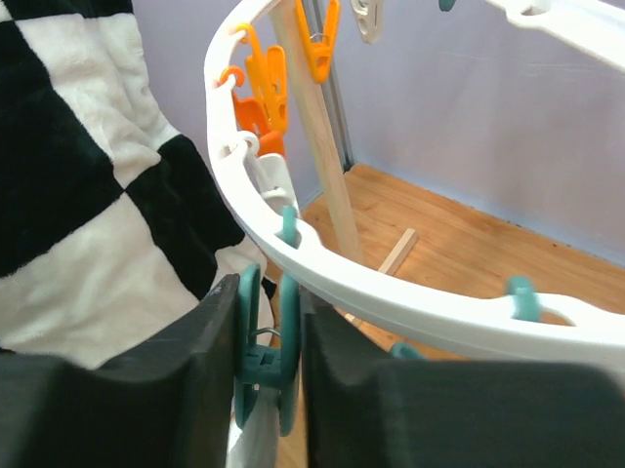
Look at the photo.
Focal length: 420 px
**closer to camera: the spot at (498, 28) or the spot at (508, 244)?**
The spot at (498, 28), I think.

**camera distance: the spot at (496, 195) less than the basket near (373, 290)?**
I can't see the basket here.

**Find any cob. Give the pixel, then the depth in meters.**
I can't spot any cob.

